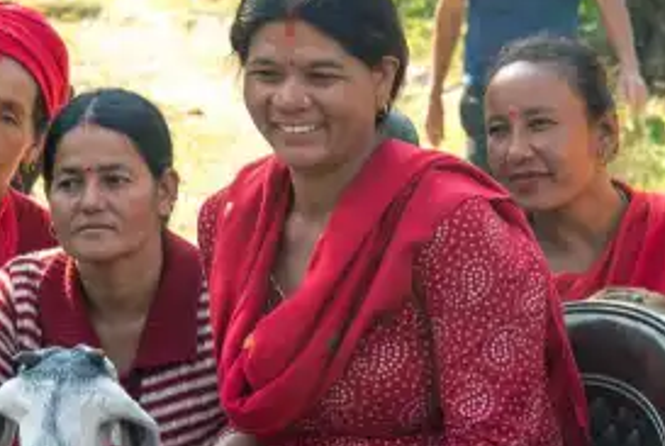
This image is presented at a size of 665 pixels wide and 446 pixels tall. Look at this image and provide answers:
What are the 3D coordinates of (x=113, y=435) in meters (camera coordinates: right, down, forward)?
(-0.37, 0.36, 3.54)

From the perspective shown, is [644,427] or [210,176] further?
[210,176]

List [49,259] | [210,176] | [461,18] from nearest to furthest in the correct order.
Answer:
[49,259] < [461,18] < [210,176]

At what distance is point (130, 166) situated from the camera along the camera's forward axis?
3.86 metres

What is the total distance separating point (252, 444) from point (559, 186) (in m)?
1.29

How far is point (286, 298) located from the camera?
3570 millimetres

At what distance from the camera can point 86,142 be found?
3852 mm

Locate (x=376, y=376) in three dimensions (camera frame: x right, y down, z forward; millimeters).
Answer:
(71, 250, 3407)

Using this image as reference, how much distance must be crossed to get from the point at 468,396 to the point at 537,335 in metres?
0.17

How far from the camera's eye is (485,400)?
331 cm

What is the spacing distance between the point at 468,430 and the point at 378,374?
188 mm

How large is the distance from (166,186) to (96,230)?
0.72ft

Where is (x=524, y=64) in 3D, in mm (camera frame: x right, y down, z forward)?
(438, -360, 4805)

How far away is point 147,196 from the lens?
3.88 metres

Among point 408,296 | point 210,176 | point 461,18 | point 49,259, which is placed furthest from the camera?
point 210,176

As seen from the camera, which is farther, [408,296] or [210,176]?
[210,176]

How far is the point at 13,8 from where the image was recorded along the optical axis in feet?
15.3

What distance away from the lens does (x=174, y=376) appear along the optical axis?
3.87 meters

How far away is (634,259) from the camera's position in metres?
4.48

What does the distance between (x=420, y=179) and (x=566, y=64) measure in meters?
1.43

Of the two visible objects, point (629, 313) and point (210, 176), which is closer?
point (629, 313)

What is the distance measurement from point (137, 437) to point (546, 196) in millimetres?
1431

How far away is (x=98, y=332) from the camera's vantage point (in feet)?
12.9
